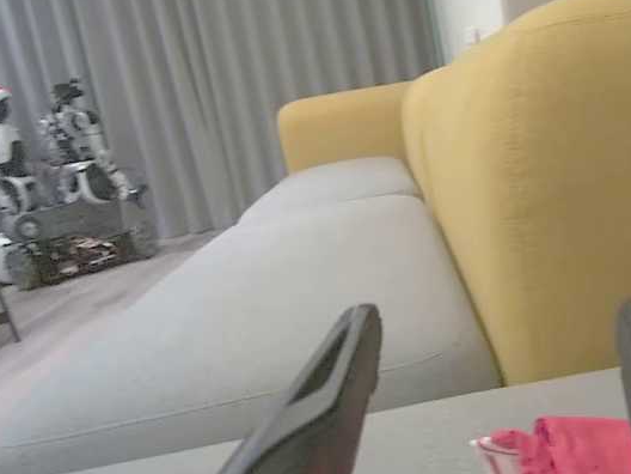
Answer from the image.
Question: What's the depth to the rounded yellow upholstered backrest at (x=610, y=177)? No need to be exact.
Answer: About 0.5 meters.

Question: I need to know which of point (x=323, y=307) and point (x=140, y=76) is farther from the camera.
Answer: Point (x=140, y=76).

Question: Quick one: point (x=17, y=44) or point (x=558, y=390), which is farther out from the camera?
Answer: Point (x=17, y=44).

